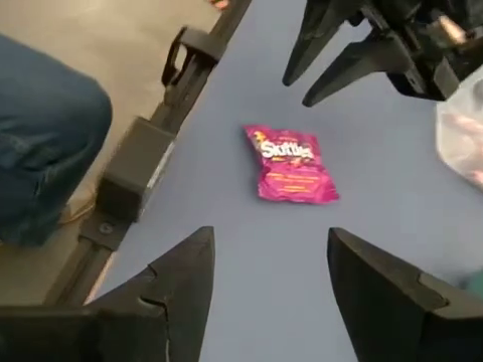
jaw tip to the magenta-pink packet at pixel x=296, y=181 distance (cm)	16.3
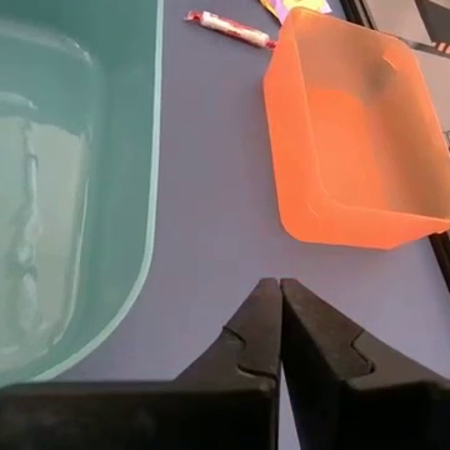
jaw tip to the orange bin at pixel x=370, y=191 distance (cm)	26.9
